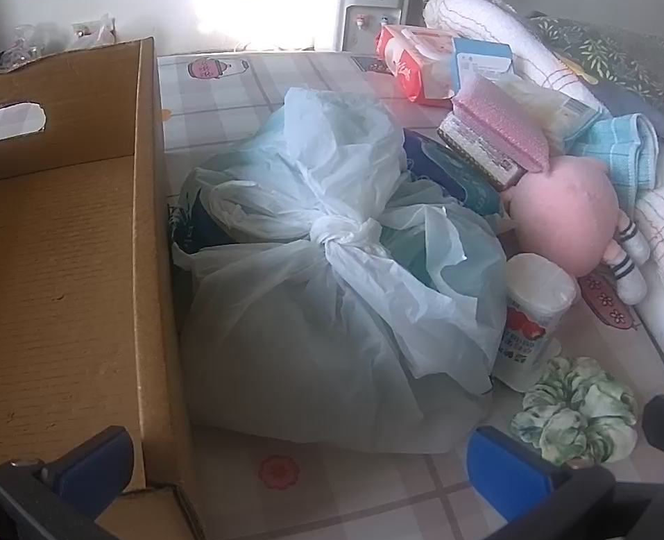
A string stretched from the spot at column 552, row 527 to the spot at column 350, row 84 would measure 60.2 cm.
The estimated depth of the spot at column 232, row 324 from the camera is 23.9 cm.
In the depth comparison of the spot at column 406, row 308 and the spot at column 181, row 51, the closer one is the spot at column 406, row 308.
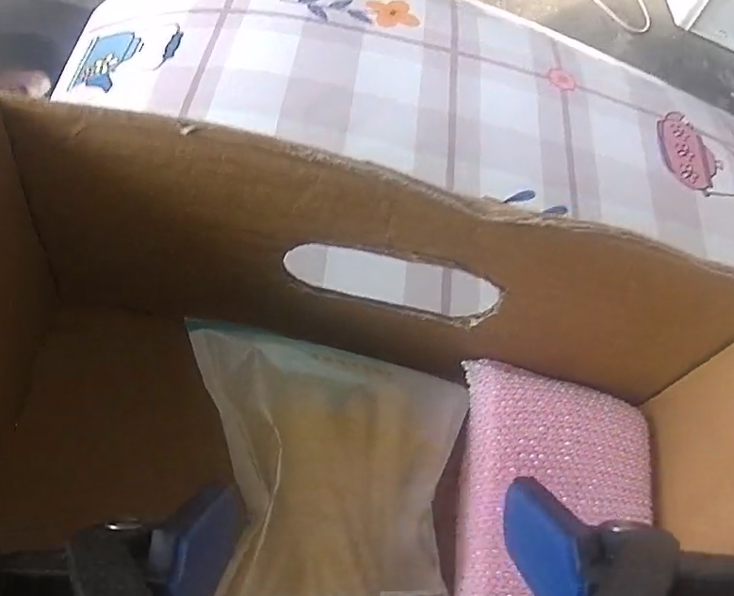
A string stretched from the spot at column 73, row 244 to the spot at column 370, row 543 would measure 15.1 cm.
The estimated depth of the spot at column 46, row 169 from the camera is 20.9 cm.
In the depth comparison of the spot at column 370, row 543 and the spot at column 389, row 136, the closer one is the spot at column 370, row 543.
